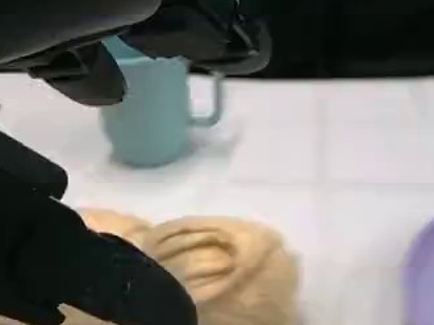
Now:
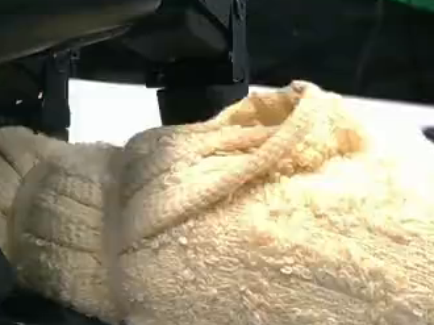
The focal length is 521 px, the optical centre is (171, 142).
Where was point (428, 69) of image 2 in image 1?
out of view
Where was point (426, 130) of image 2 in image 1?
out of view
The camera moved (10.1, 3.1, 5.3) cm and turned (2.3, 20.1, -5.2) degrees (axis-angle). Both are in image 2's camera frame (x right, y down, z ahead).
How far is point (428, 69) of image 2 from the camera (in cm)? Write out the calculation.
Same point in image 1: out of view, so can't triangulate
Depth by eye ≈ 79.2 cm
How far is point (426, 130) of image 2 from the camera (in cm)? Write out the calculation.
Same point in image 1: out of view, so can't triangulate
Depth by eye ≈ 50.1 cm
